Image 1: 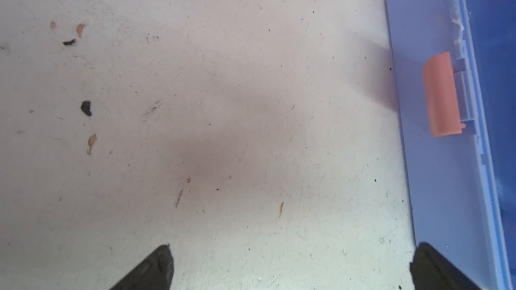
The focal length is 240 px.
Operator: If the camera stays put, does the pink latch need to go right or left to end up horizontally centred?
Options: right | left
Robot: left
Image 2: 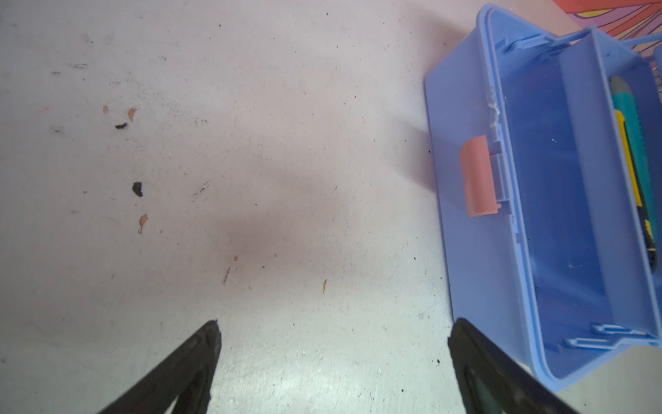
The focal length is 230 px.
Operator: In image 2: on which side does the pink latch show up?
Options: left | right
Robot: right
